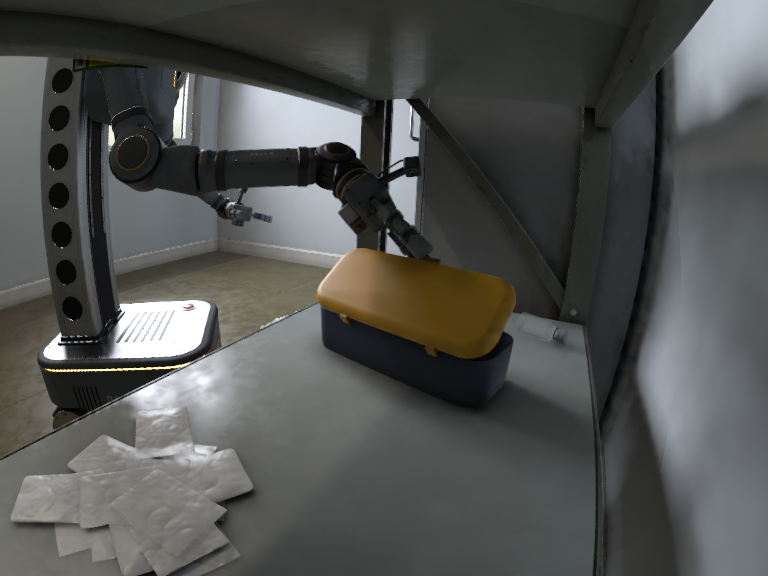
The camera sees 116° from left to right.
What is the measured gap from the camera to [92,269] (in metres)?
0.700

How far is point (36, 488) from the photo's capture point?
190 millimetres

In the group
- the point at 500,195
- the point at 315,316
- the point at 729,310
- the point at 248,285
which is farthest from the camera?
the point at 248,285

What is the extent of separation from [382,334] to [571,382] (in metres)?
0.261

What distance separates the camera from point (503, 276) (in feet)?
2.486

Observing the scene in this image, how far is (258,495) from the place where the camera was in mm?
260

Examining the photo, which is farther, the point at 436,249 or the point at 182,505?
the point at 436,249

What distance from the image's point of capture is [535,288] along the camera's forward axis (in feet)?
2.406

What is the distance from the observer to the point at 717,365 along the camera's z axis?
0.286 m

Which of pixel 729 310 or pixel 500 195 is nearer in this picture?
pixel 729 310

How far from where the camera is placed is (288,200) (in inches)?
99.49

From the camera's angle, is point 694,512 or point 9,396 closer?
point 694,512

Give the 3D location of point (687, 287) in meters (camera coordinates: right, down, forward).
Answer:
(0.426, -0.001, 0.412)

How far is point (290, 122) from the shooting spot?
237.0cm

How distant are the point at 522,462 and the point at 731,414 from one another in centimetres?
21.5

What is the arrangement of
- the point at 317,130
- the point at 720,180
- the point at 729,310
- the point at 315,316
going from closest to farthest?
1. the point at 729,310
2. the point at 720,180
3. the point at 315,316
4. the point at 317,130

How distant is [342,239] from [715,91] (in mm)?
2221

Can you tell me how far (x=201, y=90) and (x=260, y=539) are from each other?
3113mm

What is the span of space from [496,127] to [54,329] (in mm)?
1880

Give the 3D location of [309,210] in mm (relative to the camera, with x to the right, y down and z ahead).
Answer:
(-500, -520, 2470)

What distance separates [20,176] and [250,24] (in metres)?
2.216

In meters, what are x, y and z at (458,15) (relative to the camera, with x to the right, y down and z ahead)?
(0.070, -0.256, 0.287)

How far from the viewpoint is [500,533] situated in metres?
0.232
